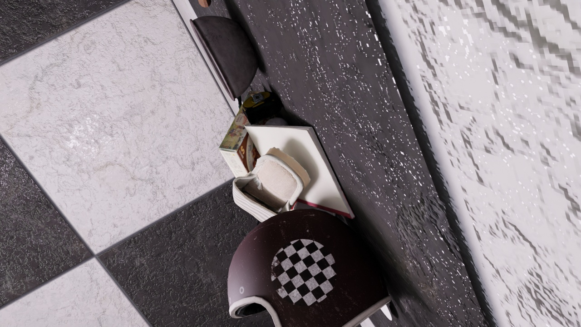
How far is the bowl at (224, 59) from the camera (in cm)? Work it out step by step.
Edges: (199, 16), (241, 95)
Real span: about 14.6 cm
Apparent span = sqrt((241 - 199)^2 + (95 - 16)^2) = 89 px
Focal length: about 420 px
Distance = focal length * real span / apparent span = 420 * 14.6 / 89 = 68.9 cm
